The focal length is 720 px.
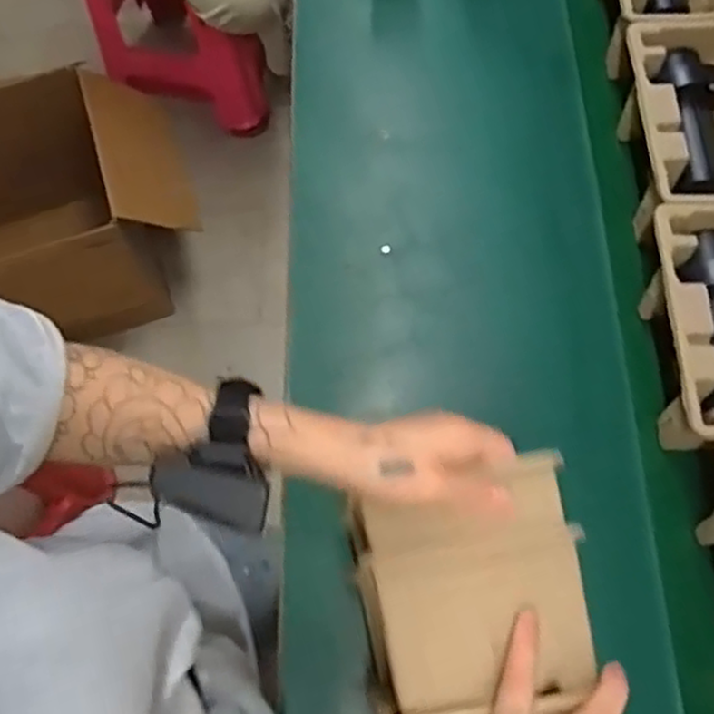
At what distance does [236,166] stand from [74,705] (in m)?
1.51

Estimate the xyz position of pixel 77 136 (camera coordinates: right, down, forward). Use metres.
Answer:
(-0.545, -0.431, 1.368)

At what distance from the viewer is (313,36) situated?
962 mm

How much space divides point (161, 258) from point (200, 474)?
1169mm

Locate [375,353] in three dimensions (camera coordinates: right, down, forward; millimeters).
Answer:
(19, -6, 798)

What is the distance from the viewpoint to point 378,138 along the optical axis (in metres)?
0.85

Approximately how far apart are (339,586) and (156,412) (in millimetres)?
312

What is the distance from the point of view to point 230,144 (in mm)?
1681

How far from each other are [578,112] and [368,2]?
326 millimetres

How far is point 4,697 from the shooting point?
0.23 meters

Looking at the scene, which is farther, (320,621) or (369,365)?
(369,365)

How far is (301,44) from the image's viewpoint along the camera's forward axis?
3.136 feet

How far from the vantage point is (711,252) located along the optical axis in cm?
68.3

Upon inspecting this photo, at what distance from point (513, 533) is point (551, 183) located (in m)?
0.55

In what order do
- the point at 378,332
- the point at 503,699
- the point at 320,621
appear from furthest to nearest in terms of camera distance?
the point at 378,332 > the point at 320,621 > the point at 503,699

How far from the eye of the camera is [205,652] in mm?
461

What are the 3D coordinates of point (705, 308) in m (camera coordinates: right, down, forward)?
(0.308, -0.045, 0.648)

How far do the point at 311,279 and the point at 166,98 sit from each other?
105.3 centimetres

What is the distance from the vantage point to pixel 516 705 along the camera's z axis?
1.348 ft

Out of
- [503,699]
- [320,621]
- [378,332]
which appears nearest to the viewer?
[503,699]

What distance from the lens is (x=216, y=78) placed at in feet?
5.33

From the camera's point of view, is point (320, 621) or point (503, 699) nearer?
point (503, 699)
